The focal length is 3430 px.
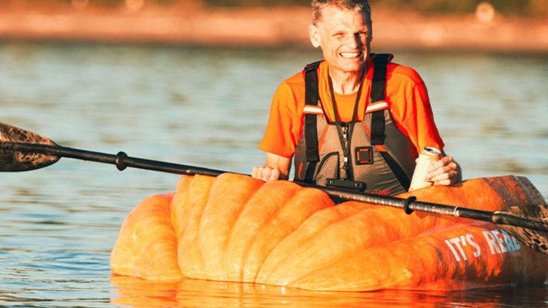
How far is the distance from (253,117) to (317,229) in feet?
106

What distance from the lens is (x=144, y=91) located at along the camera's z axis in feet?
215

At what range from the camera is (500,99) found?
6366cm

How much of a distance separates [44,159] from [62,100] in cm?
3629

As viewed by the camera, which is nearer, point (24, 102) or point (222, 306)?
point (222, 306)

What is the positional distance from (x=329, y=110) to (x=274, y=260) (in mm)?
1358

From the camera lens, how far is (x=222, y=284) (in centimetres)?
1996

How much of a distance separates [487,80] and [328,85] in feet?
181

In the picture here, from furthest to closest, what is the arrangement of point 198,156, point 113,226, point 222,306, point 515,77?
point 515,77
point 198,156
point 113,226
point 222,306

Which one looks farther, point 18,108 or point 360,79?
point 18,108

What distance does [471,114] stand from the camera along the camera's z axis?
54825 millimetres

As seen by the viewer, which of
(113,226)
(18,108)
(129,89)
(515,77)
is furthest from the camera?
(515,77)

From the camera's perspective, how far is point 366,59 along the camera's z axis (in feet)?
67.2

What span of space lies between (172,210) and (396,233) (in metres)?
1.74

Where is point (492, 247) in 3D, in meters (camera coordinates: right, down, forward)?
(1.31, 0.56, 20.60)

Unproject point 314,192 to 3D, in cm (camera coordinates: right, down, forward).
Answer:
(24, 23, 2020)

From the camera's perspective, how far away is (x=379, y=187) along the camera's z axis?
69.0 ft

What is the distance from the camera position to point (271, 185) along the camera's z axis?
20.3 m

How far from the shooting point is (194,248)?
66.3 ft

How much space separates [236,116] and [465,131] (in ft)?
20.4

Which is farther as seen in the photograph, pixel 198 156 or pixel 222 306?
pixel 198 156

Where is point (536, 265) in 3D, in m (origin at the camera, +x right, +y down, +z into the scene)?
(1.63, 0.69, 21.22)

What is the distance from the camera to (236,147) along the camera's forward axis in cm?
4088
